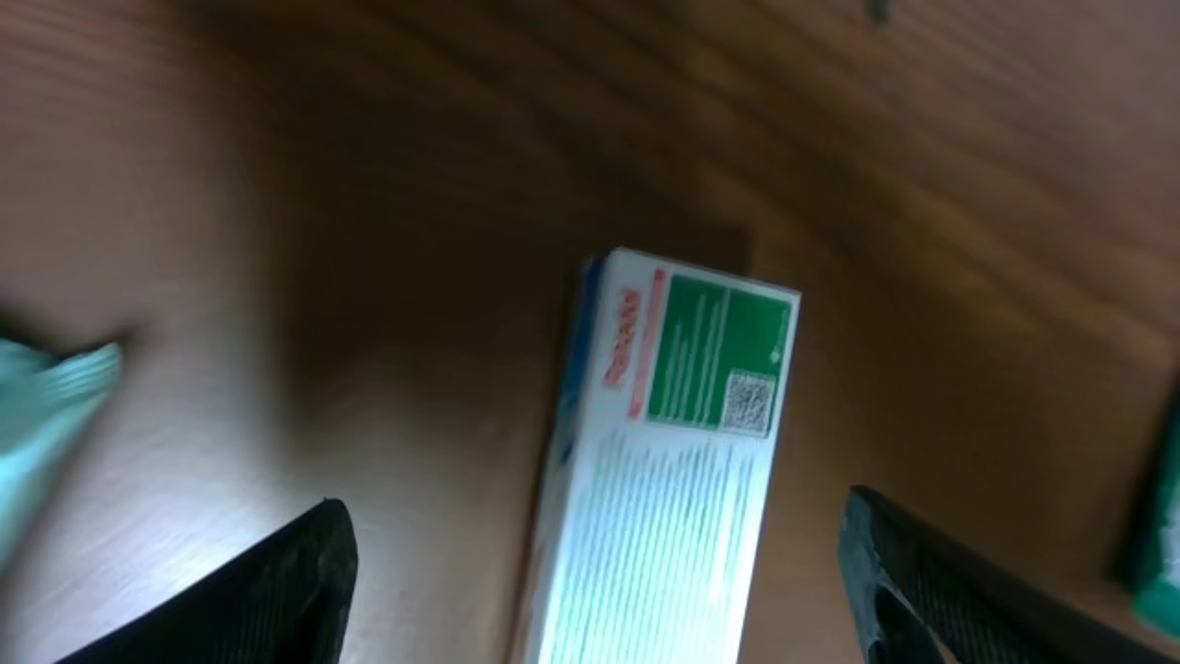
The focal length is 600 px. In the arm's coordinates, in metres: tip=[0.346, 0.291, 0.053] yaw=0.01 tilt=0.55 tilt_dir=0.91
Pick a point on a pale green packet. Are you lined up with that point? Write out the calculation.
Pale green packet: pixel (56, 390)
Where the gripper would land: (502, 465)
Error right in the picture ≈ -0.087 m
Error up in the picture ≈ 0.024 m
Picture right, in the arm's axes = (cos(yaw), sin(yaw)) = (cos(0.01), sin(0.01)) = (1.000, 0.010)
Picture up, in the arm's axes = (-sin(yaw), cos(yaw)) = (-0.010, 1.000)
Move = error right × picture right + error up × picture up = -0.087 × (1.000, 0.010) + 0.024 × (-0.010, 1.000) = (-0.087, 0.023) m
New position = tip + move = (0.346, 0.291) + (-0.087, 0.023) = (0.259, 0.314) m
Length of the move = √((-0.087)² + 0.023²) = 0.090 m
Lined up (within 0.02 m)? 0.090 ≥ 0.02, so no
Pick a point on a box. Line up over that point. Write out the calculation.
Box: pixel (677, 362)
Where the gripper would land: (502, 465)
Error right in the picture ≈ 0.033 m
Error up in the picture ≈ 0.028 m
Picture right, in the arm's axes = (cos(yaw), sin(yaw)) = (cos(0.01), sin(0.01)) = (1.000, 0.010)
Picture up, in the arm's axes = (-sin(yaw), cos(yaw)) = (-0.010, 1.000)
Move = error right × picture right + error up × picture up = 0.033 × (1.000, 0.010) + 0.028 × (-0.010, 1.000) = (0.033, 0.028) m
New position = tip + move = (0.346, 0.291) + (0.033, 0.028) = (0.379, 0.319) m
Length of the move = √(0.033² + 0.028²) = 0.043 m
Lined up before the move (within 0.02 m)? 0.043 ≥ 0.02, so no
